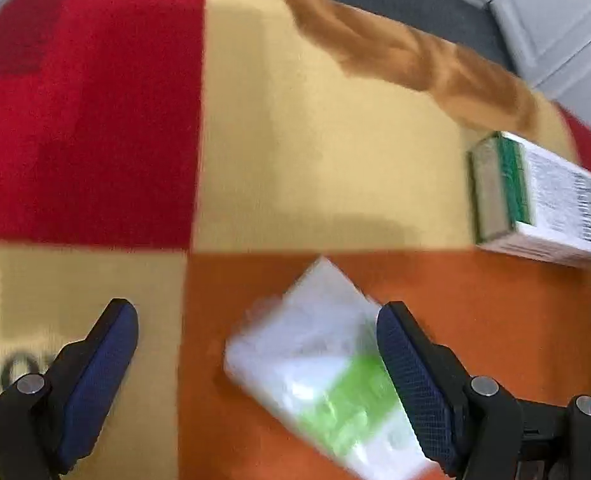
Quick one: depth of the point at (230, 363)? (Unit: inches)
4.5 inches.
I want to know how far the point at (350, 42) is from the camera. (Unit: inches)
7.0 inches.
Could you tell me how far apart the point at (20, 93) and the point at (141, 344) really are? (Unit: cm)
11.1 centimetres.
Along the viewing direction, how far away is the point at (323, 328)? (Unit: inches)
4.7 inches.
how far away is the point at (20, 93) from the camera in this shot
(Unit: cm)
12.1 centimetres.
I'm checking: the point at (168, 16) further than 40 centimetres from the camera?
No.
